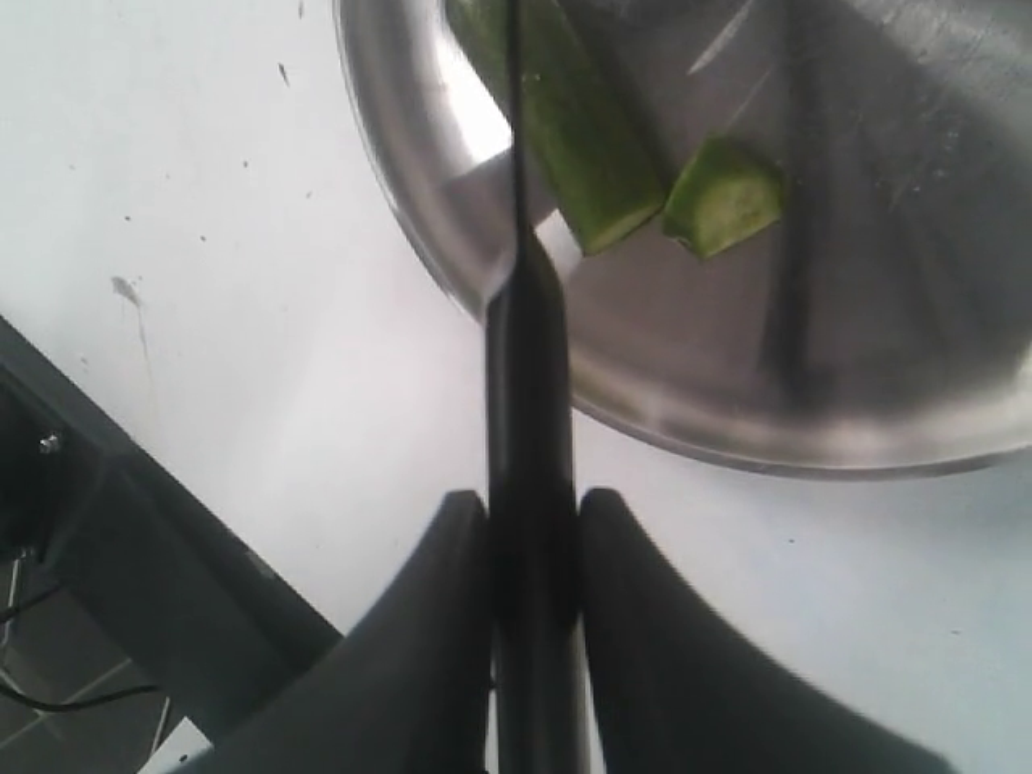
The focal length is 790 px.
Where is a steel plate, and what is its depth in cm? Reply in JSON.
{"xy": [871, 323], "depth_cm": 20.7}
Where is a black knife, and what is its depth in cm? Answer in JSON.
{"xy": [529, 371], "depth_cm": 11.3}
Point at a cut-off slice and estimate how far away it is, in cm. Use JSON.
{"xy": [726, 194], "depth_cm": 19.5}
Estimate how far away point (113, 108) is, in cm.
32.1
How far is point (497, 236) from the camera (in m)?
0.251
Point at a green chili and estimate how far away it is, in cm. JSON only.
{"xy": [589, 145], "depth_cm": 20.5}
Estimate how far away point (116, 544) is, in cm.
38.6
